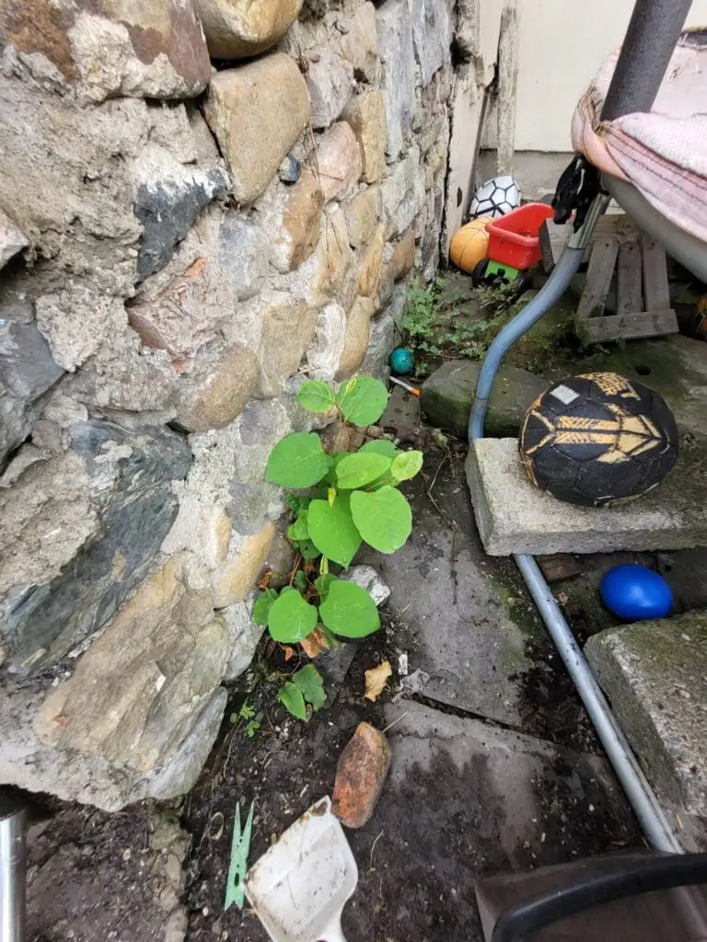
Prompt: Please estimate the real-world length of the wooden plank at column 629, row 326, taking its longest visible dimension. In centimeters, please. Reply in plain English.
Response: The physical length of the wooden plank at column 629, row 326 comes to roughly 19.2 centimetres.

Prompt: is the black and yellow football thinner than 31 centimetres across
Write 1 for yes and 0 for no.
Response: 1

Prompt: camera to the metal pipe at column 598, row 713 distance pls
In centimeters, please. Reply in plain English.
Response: The camera's distance to the metal pipe at column 598, row 713 comes out to 63.6 centimetres.

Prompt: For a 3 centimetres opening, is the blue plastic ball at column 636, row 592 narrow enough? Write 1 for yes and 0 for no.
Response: 0

